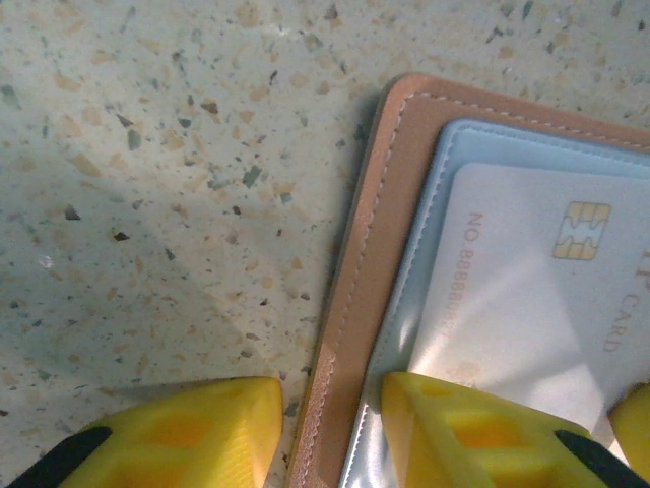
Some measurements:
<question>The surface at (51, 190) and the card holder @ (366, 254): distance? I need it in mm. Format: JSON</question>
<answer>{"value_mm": 56}</answer>
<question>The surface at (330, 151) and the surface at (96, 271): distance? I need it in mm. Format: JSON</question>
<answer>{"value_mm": 48}</answer>
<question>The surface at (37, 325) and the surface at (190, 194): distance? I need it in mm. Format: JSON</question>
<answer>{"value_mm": 38}</answer>
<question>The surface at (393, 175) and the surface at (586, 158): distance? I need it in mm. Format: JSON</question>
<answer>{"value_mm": 40}</answer>
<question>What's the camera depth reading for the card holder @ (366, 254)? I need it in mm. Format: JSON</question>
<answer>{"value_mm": 78}</answer>
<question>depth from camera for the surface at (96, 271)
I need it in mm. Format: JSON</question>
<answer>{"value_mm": 72}</answer>
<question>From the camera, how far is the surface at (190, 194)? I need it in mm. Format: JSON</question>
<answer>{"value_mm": 70}</answer>
